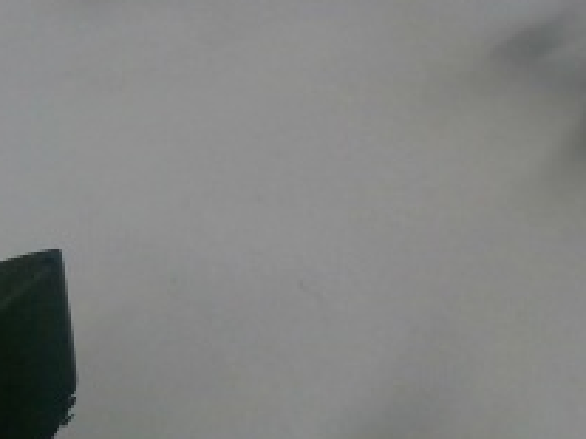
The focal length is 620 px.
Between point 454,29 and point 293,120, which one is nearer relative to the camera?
point 293,120

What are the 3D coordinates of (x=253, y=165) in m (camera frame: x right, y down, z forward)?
(-0.016, -0.022, 0.250)

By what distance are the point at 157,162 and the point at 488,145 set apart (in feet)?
0.519

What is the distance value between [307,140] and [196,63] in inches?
2.73

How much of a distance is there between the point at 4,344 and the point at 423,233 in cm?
19.1

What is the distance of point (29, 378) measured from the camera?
0.077 metres

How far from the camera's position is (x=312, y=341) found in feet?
0.644

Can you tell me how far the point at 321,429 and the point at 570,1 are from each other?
0.405m

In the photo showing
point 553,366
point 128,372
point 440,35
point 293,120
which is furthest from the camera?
point 440,35

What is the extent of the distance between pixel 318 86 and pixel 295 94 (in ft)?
0.051

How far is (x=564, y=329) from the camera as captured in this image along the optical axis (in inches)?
8.71

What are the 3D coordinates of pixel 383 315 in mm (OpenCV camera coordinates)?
(31, 33, 209)

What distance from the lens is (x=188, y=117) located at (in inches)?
10.39

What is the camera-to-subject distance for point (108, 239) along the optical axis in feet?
0.685

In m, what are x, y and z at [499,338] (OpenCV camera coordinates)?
(0.073, 0.042, 0.212)

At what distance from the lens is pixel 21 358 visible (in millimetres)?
76

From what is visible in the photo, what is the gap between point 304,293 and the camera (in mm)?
209

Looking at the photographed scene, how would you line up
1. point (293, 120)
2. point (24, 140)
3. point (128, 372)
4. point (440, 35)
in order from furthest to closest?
point (440, 35) → point (293, 120) → point (24, 140) → point (128, 372)

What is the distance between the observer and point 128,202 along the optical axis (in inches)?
8.75

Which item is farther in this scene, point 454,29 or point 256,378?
point 454,29

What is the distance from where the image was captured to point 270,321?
198mm

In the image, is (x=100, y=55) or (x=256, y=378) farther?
(x=100, y=55)

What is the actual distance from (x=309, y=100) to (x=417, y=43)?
0.327ft
